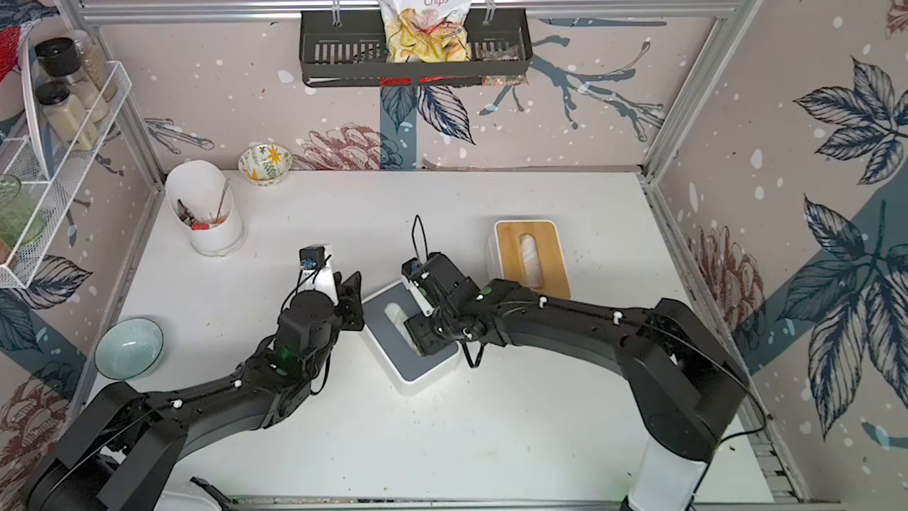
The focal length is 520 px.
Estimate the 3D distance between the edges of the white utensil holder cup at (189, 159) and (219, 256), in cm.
20.2
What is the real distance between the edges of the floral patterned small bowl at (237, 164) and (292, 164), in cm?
12.5
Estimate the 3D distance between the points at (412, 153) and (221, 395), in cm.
81.3
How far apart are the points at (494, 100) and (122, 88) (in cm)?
75.3
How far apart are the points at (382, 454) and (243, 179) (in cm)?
65.6
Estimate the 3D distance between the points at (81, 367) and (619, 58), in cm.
122.5
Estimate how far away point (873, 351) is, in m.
0.72
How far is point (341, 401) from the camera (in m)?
0.89
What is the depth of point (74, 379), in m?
0.94
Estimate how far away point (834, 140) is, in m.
0.77
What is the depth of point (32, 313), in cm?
84.8
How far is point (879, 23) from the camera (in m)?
0.70
